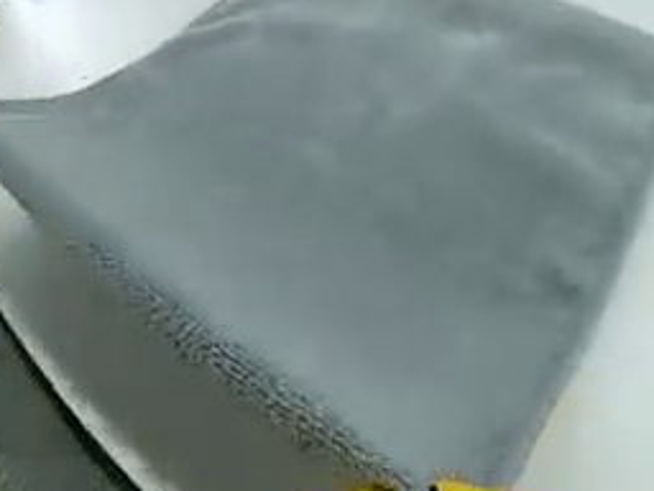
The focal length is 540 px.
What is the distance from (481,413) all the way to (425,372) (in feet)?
0.087

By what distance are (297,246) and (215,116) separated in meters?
0.118

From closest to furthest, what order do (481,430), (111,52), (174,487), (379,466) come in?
1. (379,466)
2. (481,430)
3. (174,487)
4. (111,52)

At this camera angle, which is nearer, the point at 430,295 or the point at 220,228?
the point at 430,295

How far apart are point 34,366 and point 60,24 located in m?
0.382

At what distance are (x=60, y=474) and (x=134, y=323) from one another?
86 mm

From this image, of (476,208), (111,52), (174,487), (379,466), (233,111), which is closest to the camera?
(379,466)

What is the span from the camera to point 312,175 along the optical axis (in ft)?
0.892

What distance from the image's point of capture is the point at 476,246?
23.0 cm

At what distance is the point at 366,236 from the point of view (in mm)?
244

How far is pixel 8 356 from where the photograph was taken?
26.8cm

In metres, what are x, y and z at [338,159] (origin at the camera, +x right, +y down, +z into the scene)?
(0.006, -0.044, 0.274)

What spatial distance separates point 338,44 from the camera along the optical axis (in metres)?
0.332

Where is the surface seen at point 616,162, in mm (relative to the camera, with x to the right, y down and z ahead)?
(146, -43, 244)

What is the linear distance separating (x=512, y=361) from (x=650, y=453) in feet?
0.229

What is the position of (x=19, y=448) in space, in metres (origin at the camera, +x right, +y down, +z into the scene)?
(-0.158, 0.100, 0.226)

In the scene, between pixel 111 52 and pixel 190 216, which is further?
pixel 111 52

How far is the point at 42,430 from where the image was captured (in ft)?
0.773

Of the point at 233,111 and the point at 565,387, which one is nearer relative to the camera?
the point at 565,387

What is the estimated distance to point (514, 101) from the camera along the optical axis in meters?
0.279

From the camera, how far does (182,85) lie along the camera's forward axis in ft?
1.131

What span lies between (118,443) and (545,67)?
308 mm

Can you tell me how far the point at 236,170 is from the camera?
282mm
